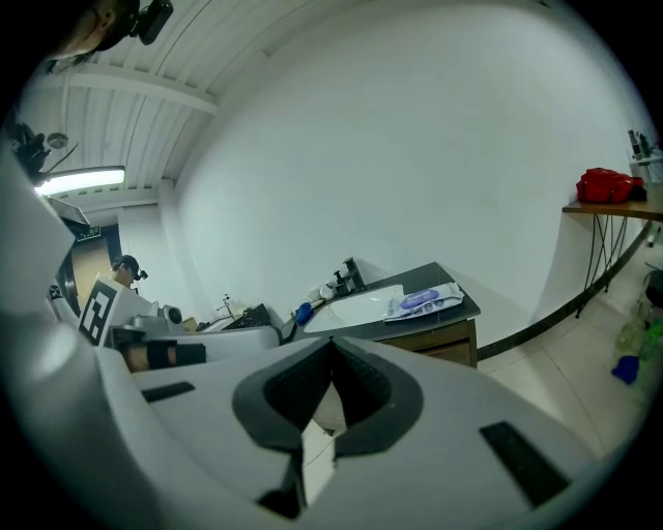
Q1. Is it the point at (379, 323) or the point at (222, 158) that's farther from the camera?
A1. The point at (222, 158)

Q2. Distance from camera to the point at (420, 234): does it exceed 100 cm? True or false?
A2. False

Q3. How far back from the lens is the point at (391, 225)?
A3. 72.8 cm

Q4. From the camera, how far is the point at (262, 195)?
A4. 94.0 cm

Q5. Let me know the depth of the point at (200, 316).
A5. 158.6 cm

Q6. Compute the depth of the point at (444, 296) in camera coordinates.
A6. 35.6 cm

